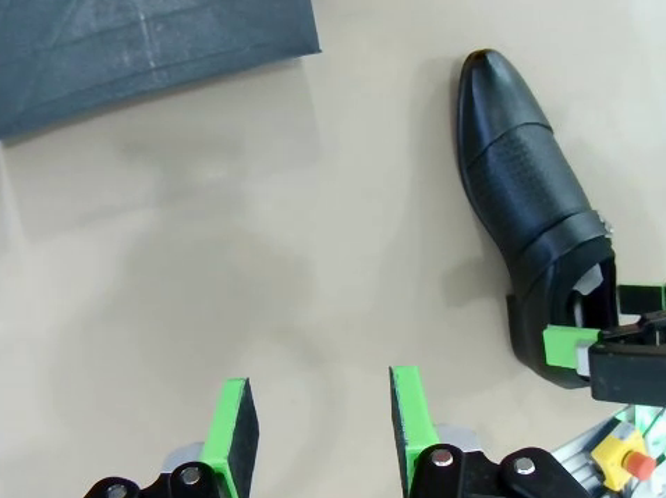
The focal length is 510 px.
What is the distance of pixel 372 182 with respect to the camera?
37.1 cm

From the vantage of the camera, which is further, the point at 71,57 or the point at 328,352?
the point at 328,352

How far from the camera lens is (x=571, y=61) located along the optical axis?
41.3 centimetres

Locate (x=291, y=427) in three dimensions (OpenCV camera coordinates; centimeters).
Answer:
(-3.1, 13.8, 37.3)

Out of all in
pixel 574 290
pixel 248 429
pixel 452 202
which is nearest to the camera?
pixel 248 429

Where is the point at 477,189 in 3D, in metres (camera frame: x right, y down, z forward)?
(0.109, -0.045, 0.370)

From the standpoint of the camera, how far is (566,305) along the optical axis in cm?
33.7

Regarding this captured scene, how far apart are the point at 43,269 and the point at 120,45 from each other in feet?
0.54

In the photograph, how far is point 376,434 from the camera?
0.39 m

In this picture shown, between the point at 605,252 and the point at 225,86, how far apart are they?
294mm

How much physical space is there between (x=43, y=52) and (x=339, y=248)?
240mm

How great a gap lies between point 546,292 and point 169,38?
29.5 cm

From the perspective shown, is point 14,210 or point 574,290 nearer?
point 14,210

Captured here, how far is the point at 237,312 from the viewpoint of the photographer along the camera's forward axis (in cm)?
35.3

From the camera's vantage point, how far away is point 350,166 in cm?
36.6

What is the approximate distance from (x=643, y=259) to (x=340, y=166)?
340 mm

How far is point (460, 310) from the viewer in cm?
40.3

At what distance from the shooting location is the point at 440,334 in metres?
0.40

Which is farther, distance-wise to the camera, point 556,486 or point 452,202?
point 452,202

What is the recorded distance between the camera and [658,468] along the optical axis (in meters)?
0.67

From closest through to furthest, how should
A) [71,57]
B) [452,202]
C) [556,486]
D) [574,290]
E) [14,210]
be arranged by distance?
[556,486] → [71,57] → [14,210] → [574,290] → [452,202]

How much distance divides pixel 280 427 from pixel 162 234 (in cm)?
17.1

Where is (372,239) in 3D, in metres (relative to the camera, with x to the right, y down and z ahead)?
(0.030, -0.007, 0.376)
